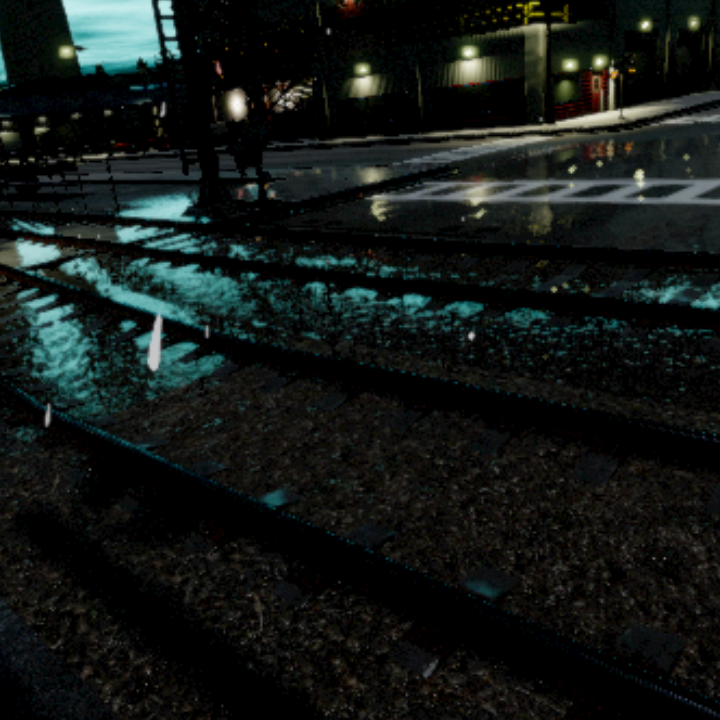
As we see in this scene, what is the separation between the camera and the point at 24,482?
17.7 ft

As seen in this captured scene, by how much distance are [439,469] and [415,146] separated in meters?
33.2

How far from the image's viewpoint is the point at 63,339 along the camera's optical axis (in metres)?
8.95

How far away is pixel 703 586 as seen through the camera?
137 inches

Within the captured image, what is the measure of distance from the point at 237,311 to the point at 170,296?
1764mm

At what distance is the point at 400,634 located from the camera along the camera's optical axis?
11.1ft

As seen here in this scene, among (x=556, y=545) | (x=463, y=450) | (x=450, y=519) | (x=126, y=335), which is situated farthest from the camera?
(x=126, y=335)

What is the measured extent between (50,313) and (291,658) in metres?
8.36

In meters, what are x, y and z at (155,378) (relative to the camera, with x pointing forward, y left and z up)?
(7.28, 2.18, -0.19)

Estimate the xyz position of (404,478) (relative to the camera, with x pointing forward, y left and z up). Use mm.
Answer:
(4801, -297, -811)

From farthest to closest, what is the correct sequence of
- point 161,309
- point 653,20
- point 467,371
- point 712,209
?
point 653,20 → point 712,209 → point 161,309 → point 467,371

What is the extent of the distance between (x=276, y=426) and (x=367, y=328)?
2573 mm

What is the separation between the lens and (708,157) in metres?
19.4

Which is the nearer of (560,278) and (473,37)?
(560,278)

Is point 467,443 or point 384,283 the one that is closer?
point 467,443

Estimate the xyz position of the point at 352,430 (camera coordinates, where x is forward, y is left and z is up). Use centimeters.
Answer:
(560, 7, -57)

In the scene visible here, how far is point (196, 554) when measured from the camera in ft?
13.8

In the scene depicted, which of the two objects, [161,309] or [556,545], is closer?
[556,545]

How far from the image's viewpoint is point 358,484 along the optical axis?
15.7 feet

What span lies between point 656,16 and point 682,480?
48288mm

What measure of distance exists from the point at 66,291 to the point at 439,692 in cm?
951

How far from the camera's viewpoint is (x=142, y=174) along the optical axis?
35.2 m

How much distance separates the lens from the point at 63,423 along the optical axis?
5950 millimetres
